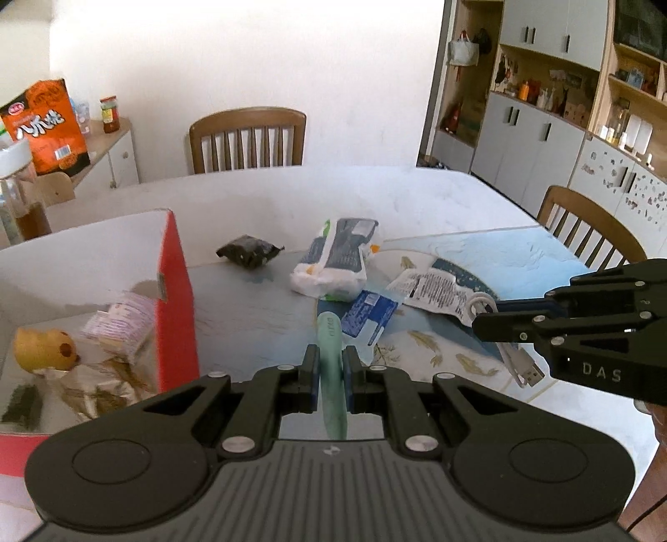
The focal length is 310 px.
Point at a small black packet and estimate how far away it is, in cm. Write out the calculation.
Location: (248, 250)
Opposite edges: (244, 268), (254, 237)
Span in pixels = √((254 − 244)² + (268 − 237)²) = 33 px
Real span ≈ 4.0 cm
Depth = focal length × real span / span in pixels = 310 × 4.0 / 33 = 37.6 cm
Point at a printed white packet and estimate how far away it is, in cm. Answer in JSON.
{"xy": [438, 288], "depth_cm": 35.1}
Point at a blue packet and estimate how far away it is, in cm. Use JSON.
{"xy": [369, 319], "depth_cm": 31.2}
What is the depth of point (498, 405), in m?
0.07
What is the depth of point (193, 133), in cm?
91.4
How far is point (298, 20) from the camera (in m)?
0.86
